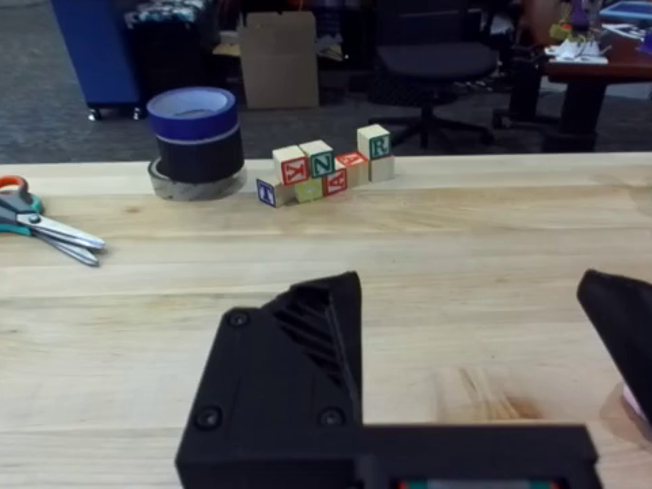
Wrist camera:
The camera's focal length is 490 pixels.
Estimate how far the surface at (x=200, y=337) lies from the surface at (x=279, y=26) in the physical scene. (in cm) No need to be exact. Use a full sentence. The distance of the surface at (x=279, y=26) from the surface at (x=200, y=337) is about 280 cm.
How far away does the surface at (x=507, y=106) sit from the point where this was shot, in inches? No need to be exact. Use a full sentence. The range from the camera to the surface at (x=507, y=106) is 117 in.
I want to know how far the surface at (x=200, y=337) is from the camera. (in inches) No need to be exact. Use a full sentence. The range from the camera to the surface at (x=200, y=337) is 16 in.
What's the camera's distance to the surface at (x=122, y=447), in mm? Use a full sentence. Along the camera's viewing axis, the surface at (x=122, y=447) is 331 mm out.
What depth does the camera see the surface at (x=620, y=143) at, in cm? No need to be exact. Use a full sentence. The surface at (x=620, y=143) is at a depth of 243 cm.
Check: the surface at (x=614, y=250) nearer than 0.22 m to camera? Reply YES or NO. NO
